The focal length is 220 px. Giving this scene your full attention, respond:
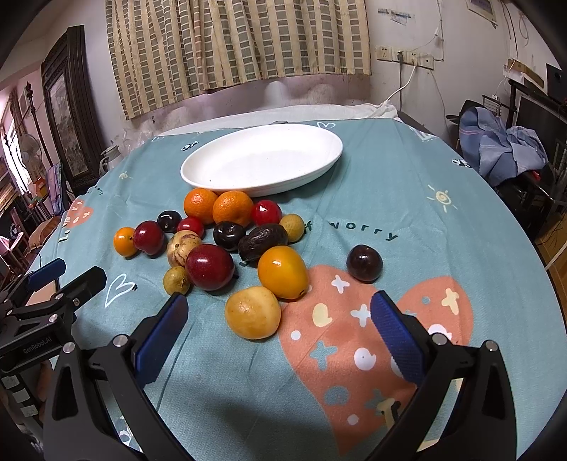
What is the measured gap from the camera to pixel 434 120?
2.948ft

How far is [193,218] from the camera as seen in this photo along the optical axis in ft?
0.760

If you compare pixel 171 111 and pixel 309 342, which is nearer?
pixel 309 342

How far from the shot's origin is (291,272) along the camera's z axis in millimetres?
152

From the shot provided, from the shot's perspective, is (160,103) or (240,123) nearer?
(240,123)

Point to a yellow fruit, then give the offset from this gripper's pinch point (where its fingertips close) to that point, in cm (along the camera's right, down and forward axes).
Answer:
(252, 312), offset (-1.9, 1.5, 0.3)

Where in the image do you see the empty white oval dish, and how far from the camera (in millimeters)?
[262,160], 354 millimeters

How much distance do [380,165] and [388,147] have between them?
6.3cm

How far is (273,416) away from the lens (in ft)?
0.316

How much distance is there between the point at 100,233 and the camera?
25.7cm

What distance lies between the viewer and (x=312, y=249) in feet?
0.652

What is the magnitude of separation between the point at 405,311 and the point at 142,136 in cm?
151.3

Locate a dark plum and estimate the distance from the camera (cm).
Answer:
[364,262], 15.9 cm

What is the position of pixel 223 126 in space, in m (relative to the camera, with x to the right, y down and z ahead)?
(-0.173, -0.318, 0.591)

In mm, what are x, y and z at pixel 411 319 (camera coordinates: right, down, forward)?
(55, 37, 74)

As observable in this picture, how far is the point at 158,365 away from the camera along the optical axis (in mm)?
65

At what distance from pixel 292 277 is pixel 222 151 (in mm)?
328

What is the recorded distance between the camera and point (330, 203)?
24.5cm

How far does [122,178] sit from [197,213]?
1.051ft

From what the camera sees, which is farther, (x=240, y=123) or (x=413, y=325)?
(x=240, y=123)
